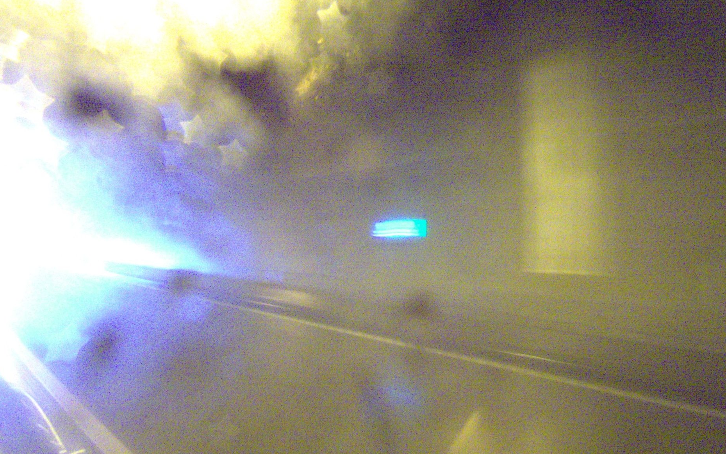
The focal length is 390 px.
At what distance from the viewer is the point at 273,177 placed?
9664 mm

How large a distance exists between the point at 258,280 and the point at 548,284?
6848 millimetres

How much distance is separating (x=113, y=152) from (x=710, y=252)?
18479 millimetres

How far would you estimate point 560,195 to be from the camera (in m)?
5.55

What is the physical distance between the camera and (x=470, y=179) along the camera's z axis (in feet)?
21.0

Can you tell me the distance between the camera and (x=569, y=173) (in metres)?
5.46

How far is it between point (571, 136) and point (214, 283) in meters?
9.97

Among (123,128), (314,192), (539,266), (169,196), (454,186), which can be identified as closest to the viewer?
(539,266)

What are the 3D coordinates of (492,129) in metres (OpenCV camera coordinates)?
(2.01, -1.46, 6.09)

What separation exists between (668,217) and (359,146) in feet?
16.5

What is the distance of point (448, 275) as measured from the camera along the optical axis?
6562mm

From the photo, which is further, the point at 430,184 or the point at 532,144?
the point at 430,184

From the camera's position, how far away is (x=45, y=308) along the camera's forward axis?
785 centimetres

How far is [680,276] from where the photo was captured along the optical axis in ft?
15.3

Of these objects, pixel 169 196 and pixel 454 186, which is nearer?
pixel 454 186

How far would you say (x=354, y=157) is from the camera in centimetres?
792

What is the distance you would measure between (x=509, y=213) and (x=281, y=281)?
553cm

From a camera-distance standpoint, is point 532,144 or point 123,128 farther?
point 123,128

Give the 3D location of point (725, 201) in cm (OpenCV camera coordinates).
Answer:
(409, -28, 449)

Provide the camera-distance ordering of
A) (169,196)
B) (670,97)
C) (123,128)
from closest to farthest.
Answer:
(670,97) < (123,128) < (169,196)

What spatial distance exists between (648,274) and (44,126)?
55.4ft

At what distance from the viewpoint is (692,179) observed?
4.64 meters

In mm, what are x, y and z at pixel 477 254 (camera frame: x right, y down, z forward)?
(1835, 432, 6283)
